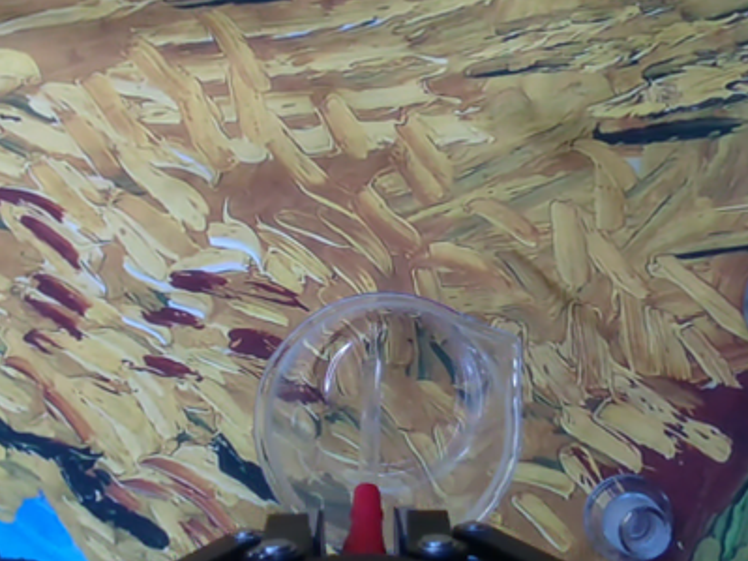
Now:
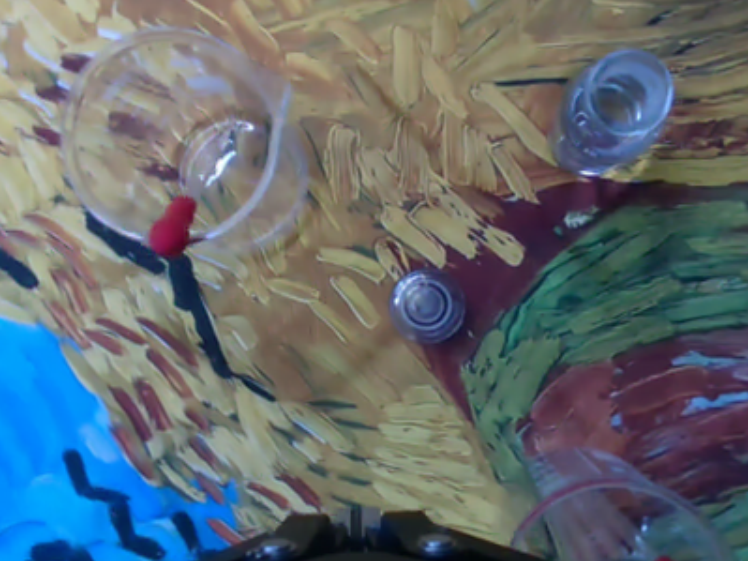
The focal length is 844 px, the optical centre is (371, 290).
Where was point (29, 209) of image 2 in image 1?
[147, 453]
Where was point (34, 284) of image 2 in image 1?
[164, 541]
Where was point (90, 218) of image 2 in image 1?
[225, 456]
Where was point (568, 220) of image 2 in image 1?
out of view
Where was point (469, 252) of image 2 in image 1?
[668, 451]
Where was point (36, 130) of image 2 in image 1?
[148, 360]
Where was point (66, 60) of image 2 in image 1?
[176, 278]
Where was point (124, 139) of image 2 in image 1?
[249, 360]
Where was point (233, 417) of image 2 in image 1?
out of view
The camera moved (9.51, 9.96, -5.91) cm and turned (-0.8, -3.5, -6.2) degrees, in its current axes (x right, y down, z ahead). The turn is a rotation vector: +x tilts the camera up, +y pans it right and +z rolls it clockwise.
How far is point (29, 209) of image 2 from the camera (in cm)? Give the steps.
In image 1: (147, 453)
Lens distortion: small
Without the rotation = (147, 453) rotated by (0.8, 3.5, 6.2) degrees = (186, 417)
Disparity in y = 417 - 209 = 208 px
Pixels from centre = 417 - 290 = 127 px
Depth = (focal length * move down - pixels from centre * move ahead) / disparity = (844 * 9.96 - 127 * (-5.91)) / 208 = (8406.24 - (-750.57)) / 208 = 9156.81 / 208 = 44.0 cm
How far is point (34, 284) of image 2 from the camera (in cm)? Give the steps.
In image 1: (164, 541)
Lens distortion: small
Without the rotation = (164, 541) rotated by (0.8, 3.5, 6.2) degrees = (194, 504)
Disparity in y = 504 - 284 = 220 px
Pixels from centre = 504 - 290 = 214 px
Depth = (focal length * move down - pixels from centre * move ahead) / disparity = (844 * 9.96 - 214 * (-5.91)) / 220 = (8406.24 - (-1264.74)) / 220 = 9670.98 / 220 = 44.0 cm
